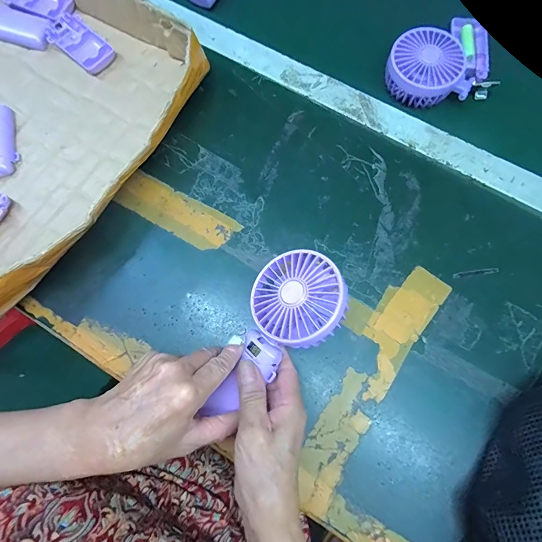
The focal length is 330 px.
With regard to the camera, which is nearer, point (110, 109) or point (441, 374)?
point (441, 374)

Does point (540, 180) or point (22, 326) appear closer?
point (540, 180)

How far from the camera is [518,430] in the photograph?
0.304 m

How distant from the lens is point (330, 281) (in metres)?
0.285

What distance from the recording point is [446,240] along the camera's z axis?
37.6cm

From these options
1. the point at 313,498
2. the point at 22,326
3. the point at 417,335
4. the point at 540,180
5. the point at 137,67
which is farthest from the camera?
the point at 22,326

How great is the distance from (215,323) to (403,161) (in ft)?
0.958

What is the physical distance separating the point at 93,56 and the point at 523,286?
1.954ft

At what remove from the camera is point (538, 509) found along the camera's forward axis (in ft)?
0.856

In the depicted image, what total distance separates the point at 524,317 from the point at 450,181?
0.563 feet

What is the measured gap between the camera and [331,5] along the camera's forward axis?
0.680 meters

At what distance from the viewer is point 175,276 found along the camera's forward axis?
1.209 ft

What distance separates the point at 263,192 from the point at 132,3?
0.940ft

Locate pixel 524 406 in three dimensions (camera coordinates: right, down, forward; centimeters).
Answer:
(24.0, 12.9, 31.4)

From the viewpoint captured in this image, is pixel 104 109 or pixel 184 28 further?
pixel 104 109

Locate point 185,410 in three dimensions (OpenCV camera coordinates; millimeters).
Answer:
(-60, 98, 233)

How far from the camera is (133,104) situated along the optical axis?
16.37 inches

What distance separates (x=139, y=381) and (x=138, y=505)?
0.332 feet

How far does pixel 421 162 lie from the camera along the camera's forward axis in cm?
40.1

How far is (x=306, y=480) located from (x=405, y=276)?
228mm

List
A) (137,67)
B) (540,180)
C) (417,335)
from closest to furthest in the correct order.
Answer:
(417,335)
(540,180)
(137,67)

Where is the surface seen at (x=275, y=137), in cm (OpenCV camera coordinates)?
(0.5, -16.6, 41.3)

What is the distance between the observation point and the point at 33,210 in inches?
15.05
